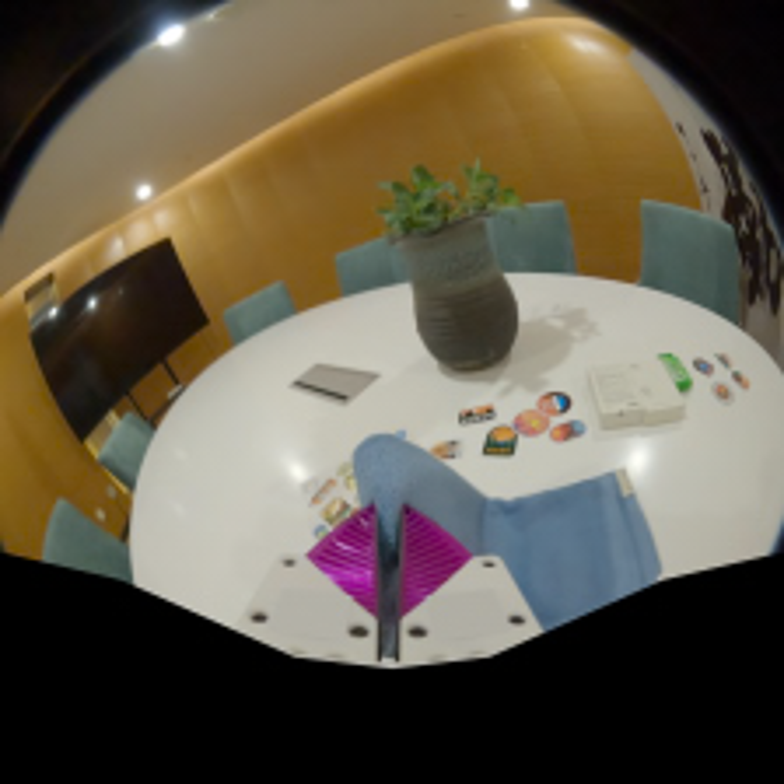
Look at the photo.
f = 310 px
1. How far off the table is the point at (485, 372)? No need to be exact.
0 cm
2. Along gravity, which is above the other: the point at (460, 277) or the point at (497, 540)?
The point at (460, 277)
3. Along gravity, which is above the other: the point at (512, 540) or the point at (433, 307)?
The point at (433, 307)
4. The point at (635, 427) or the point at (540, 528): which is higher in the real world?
The point at (540, 528)
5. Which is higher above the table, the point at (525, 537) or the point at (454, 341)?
The point at (454, 341)
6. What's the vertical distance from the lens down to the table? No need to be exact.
33 cm
